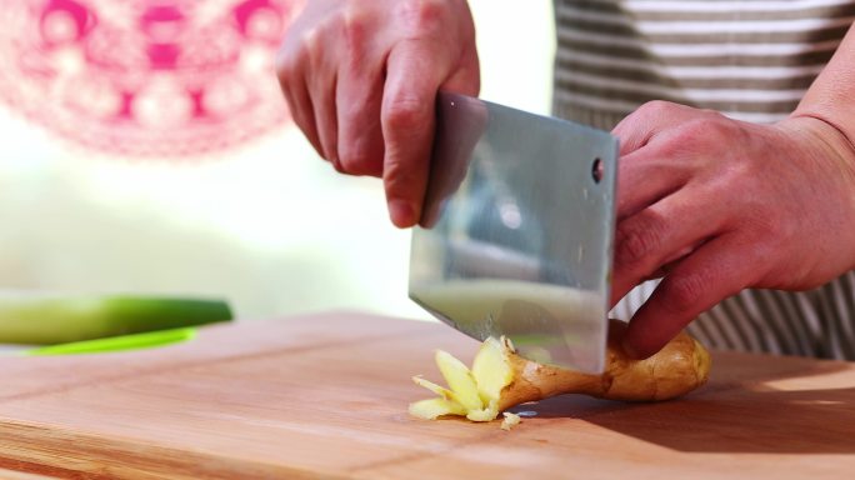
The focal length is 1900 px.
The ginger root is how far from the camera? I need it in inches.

27.8

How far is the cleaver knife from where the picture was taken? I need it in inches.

27.9

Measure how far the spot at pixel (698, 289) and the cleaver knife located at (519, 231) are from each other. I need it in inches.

2.8

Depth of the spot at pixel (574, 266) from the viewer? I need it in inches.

26.0

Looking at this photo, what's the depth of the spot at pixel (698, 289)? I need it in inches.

27.0

